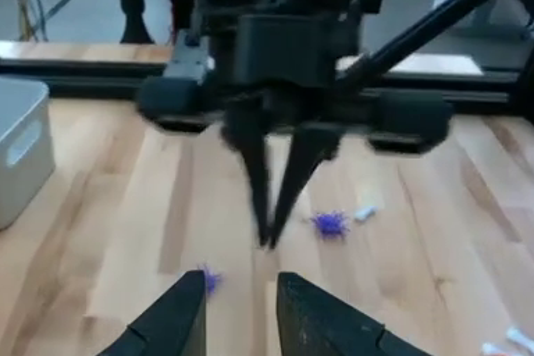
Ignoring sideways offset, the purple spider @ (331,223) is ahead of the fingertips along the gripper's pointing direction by 271 mm.
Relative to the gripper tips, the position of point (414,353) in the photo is lower.
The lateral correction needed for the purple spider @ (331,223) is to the right.
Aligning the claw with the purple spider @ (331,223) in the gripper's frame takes 103 mm right and 88 mm down.
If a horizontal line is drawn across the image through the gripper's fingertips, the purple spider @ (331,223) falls above it.
